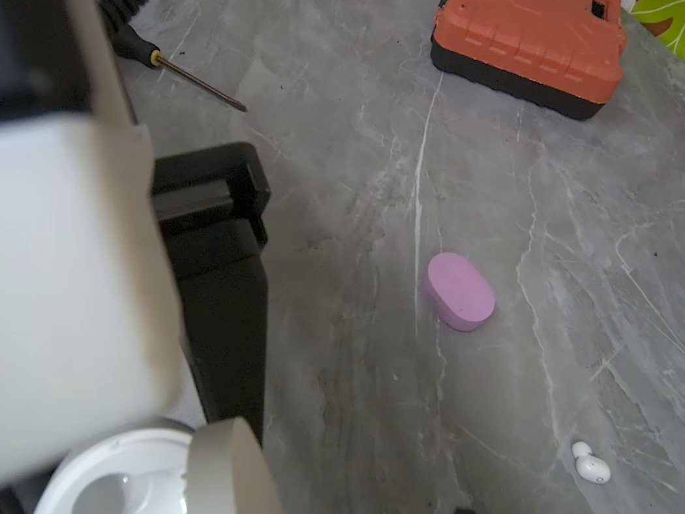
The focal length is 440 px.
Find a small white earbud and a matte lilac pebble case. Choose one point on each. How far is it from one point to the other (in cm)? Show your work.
Small white earbud: at (590, 466), depth ≈ 29.8 cm
Matte lilac pebble case: at (464, 298), depth ≈ 32.8 cm
Offset in the image plane ≈ 13.1 cm
Depth offset = 32.8 - 29.8 = 3.0 cm
Distance = √(offset in the image plane² + depth offset²) = √(13.1² + 3.0²) = 13.4 cm
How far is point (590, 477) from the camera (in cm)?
29.8
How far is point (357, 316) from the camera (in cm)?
33.9
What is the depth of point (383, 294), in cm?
35.1
